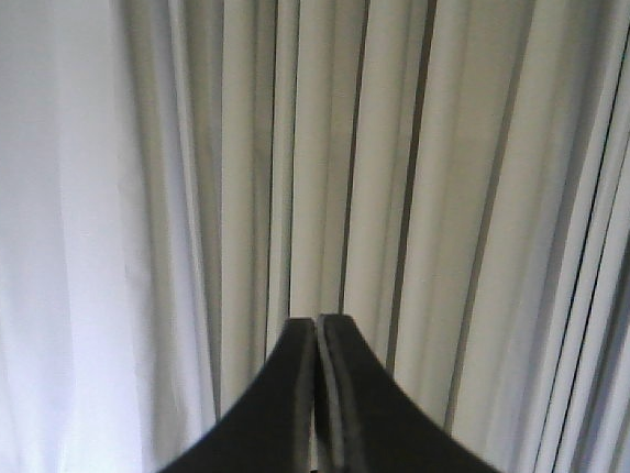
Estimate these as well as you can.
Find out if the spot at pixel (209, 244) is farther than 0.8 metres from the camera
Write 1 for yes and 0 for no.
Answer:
1
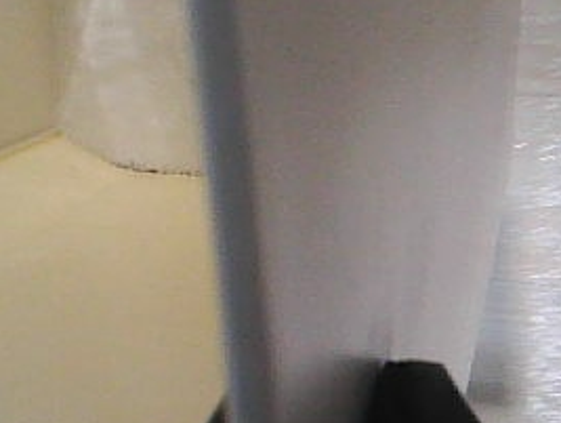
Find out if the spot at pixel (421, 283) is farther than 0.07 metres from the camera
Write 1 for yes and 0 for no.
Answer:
1
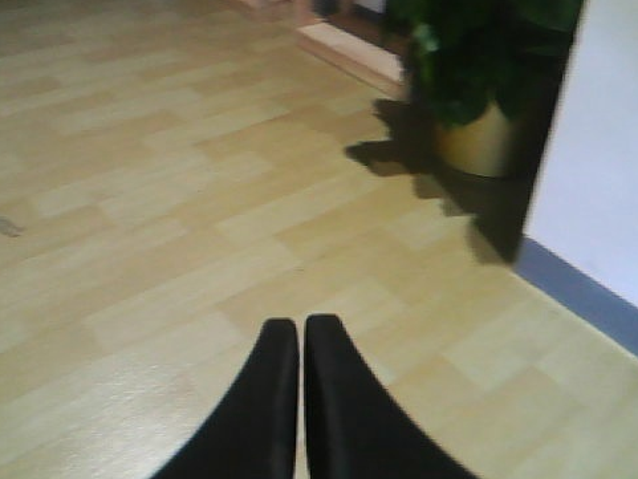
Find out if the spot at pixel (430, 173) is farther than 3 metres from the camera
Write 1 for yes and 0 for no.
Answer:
0
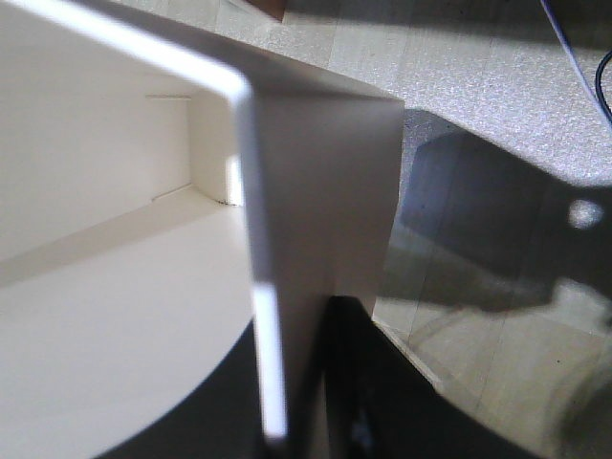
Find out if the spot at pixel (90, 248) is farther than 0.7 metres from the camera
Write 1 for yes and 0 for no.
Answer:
0
